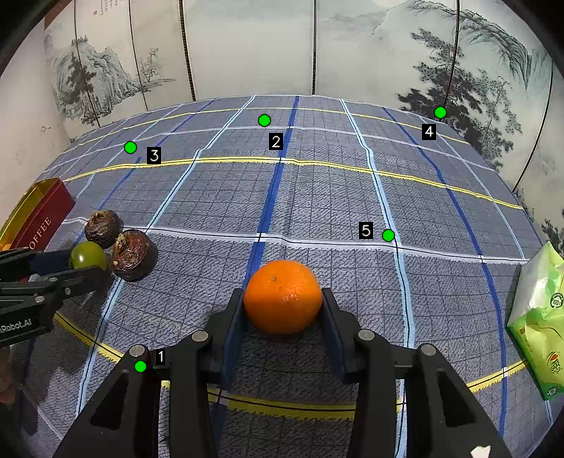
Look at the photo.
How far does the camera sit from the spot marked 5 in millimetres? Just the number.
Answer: 157
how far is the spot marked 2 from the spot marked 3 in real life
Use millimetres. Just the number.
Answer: 253
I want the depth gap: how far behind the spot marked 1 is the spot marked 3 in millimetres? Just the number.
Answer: 248
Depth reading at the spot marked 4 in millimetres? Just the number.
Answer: 518
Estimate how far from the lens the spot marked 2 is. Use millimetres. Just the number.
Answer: 315
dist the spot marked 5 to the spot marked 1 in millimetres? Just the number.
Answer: 176
